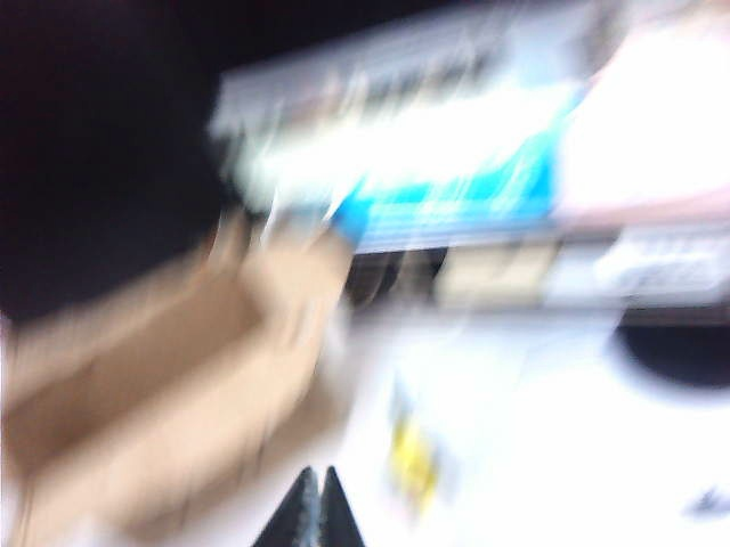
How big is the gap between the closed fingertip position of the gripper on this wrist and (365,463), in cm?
29.7

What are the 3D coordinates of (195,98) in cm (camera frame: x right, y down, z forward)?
(-18.3, -18.0, 54.1)

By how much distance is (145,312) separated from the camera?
0.39 meters

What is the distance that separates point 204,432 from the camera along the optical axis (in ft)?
0.89

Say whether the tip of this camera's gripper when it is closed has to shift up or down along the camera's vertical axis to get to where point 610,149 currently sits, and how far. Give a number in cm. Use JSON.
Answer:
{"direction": "up", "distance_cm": 11.5}

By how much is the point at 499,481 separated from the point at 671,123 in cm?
24.5

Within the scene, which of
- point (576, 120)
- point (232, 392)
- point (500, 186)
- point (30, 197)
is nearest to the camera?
point (232, 392)

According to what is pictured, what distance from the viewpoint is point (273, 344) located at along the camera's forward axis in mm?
302

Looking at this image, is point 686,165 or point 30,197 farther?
point 30,197

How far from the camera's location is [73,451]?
0.38m

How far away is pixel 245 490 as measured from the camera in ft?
1.27

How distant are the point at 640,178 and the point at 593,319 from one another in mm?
142

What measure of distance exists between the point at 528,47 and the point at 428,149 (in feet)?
0.47

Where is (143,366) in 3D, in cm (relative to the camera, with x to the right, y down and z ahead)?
(-17.8, 7.4, 40.7)

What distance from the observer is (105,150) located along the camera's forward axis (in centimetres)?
55.5

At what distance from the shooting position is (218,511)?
0.38 metres

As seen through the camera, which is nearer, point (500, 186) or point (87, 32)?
point (500, 186)

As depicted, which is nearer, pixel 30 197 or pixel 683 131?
pixel 683 131

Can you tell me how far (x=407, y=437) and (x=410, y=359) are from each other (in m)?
0.12

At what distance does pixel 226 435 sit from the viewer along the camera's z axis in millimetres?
270

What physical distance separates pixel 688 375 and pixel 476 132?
0.760 feet

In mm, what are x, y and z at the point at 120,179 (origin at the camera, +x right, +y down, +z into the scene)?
(-277, -102, 575)

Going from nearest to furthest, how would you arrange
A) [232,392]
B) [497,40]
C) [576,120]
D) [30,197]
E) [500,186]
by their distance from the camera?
[232,392] < [576,120] < [500,186] < [497,40] < [30,197]

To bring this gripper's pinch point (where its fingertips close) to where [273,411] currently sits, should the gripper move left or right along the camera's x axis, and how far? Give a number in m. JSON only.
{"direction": "left", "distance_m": 0.043}

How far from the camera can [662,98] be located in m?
0.33

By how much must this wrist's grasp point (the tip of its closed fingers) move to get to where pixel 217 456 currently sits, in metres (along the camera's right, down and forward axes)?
(-0.070, 0.057, 0.171)

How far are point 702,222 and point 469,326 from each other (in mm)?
201
